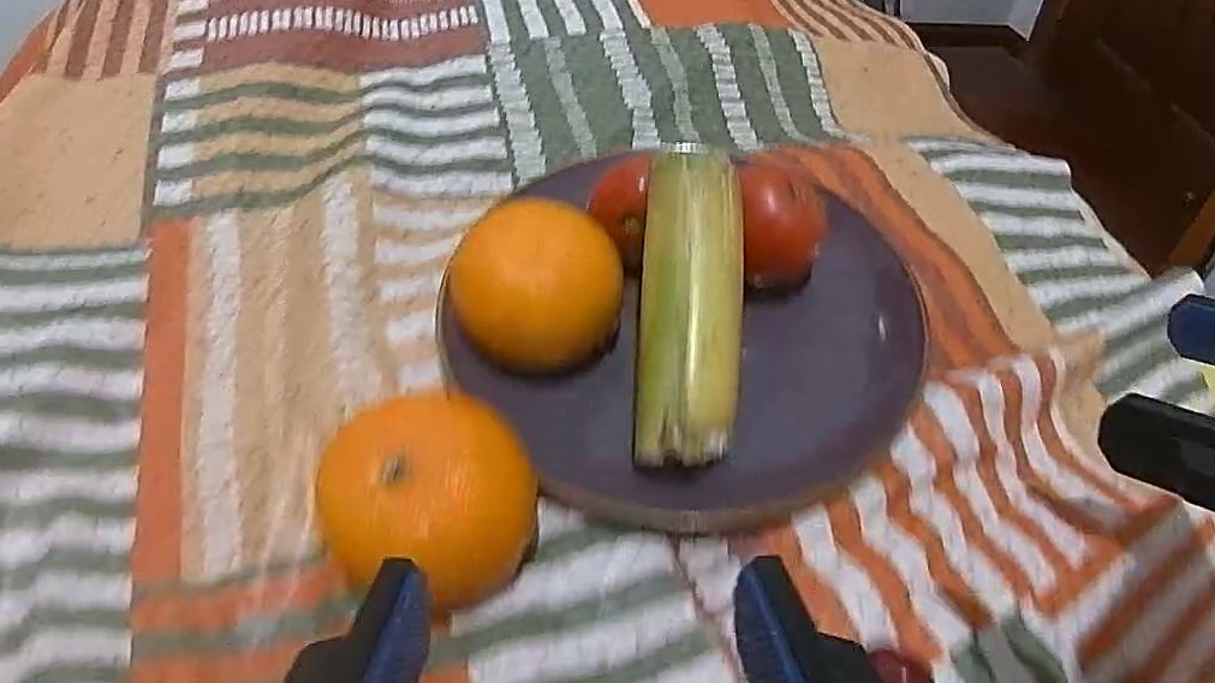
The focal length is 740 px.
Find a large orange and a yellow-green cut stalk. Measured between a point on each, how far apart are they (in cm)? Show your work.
Large orange: at (427, 476), depth ~ 19.9 cm
Yellow-green cut stalk: at (694, 221), depth ~ 25.1 cm
Difference in the image plane ~ 11.5 cm
Depth difference = 25.1 - 19.9 = 5.2 cm
Total distance = sqrt(difference in the image plane**2 + depth difference**2) = sqrt(11.5**2 + 5.2**2) = 12.6 cm
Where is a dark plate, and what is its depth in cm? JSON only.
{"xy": [834, 357], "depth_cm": 27.8}
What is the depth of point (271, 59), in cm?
36.3
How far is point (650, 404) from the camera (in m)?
0.240
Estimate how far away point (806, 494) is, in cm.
23.4
